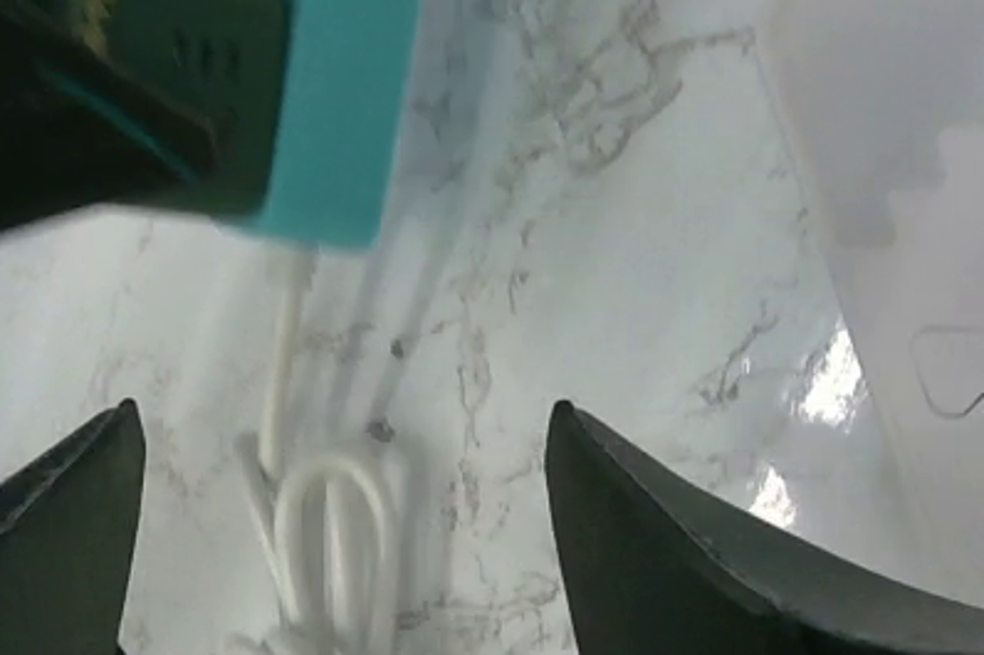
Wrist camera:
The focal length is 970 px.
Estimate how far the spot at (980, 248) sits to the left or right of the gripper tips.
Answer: Close to 10.0 centimeters to the right.
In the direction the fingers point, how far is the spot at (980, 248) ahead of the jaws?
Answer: Roughly 2.2 centimeters ahead of the tips.
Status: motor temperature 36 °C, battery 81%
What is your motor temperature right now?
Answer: My motor temperature is 36 °C.
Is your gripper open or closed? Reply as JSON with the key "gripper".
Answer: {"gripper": "open"}
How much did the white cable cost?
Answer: I can't tell what the cable cost from a photo.
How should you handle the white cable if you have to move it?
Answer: I should grip the bundled part gently and lift it slowly, so that I don't tug on the end that's attached.
